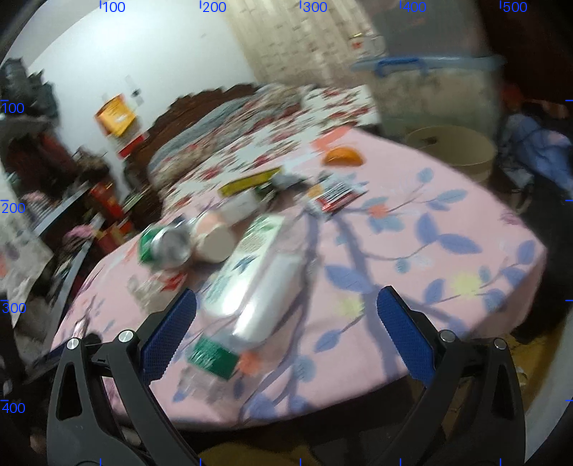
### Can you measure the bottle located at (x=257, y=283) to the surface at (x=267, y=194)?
roughly 190 mm

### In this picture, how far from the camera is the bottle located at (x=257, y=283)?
roughly 192 mm

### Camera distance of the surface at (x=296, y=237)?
roughly 302 mm

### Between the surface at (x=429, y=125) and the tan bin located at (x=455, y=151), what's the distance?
roughly 127 mm

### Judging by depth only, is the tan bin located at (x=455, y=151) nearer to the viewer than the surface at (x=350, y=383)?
no

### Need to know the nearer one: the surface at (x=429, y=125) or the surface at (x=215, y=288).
the surface at (x=215, y=288)

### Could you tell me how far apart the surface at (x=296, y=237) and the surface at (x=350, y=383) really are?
roughly 200 mm

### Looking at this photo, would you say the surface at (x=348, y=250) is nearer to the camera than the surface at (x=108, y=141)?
yes

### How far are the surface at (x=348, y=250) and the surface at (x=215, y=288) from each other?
roughly 151 mm

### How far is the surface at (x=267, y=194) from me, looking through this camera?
roughly 350 mm

